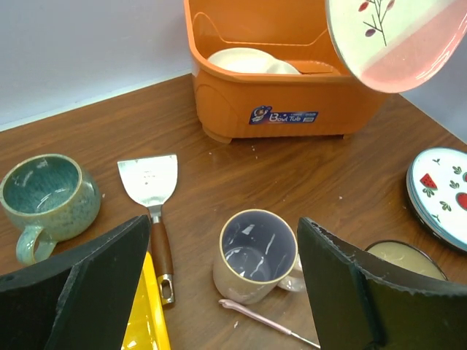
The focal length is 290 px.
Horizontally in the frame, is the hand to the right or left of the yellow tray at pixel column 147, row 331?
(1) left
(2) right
(2) right

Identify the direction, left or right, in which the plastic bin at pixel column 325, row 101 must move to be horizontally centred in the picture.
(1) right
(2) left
(2) left

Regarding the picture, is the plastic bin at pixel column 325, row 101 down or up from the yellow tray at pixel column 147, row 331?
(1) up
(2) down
(1) up

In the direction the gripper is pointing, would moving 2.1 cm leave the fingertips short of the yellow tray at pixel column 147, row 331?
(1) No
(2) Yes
(1) No

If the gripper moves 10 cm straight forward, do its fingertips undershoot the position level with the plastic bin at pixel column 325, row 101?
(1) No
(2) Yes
(2) Yes

